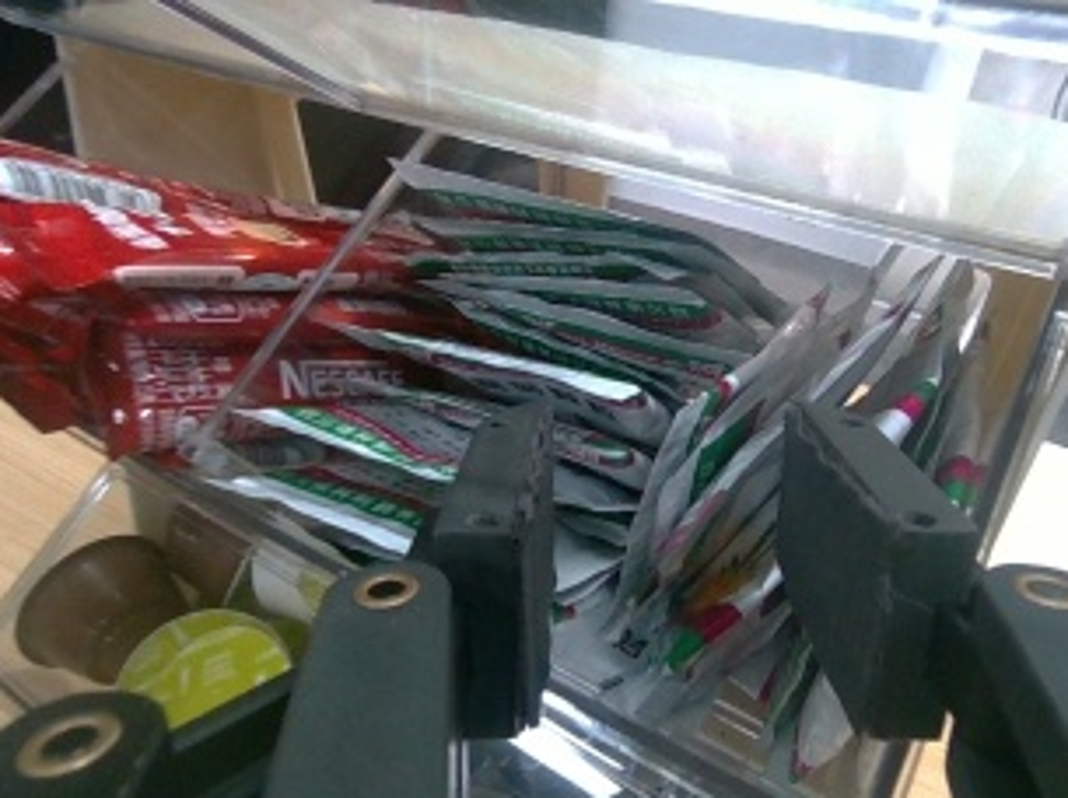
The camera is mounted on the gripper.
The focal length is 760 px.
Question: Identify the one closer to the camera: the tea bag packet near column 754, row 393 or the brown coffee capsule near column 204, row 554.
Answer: The tea bag packet

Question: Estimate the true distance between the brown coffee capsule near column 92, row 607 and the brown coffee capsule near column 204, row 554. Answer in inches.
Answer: Around 1.5 inches

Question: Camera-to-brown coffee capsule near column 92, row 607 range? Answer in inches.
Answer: Around 10.1 inches

